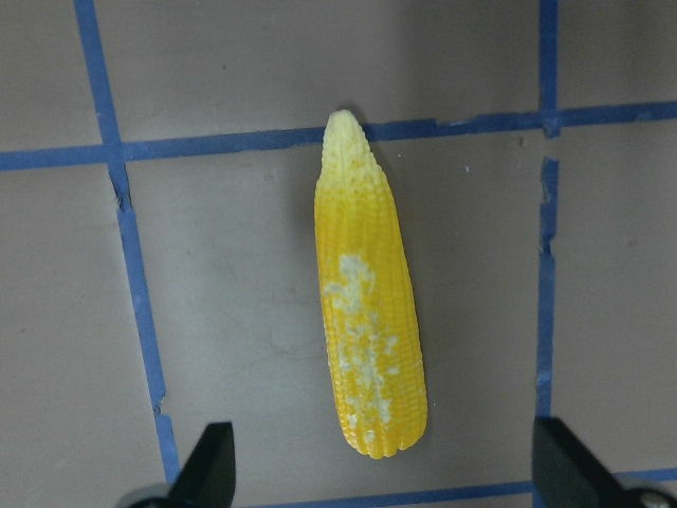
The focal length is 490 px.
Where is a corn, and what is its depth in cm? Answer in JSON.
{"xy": [365, 285], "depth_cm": 24.3}
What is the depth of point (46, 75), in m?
0.251
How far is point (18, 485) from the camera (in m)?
0.314
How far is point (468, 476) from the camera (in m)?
0.326
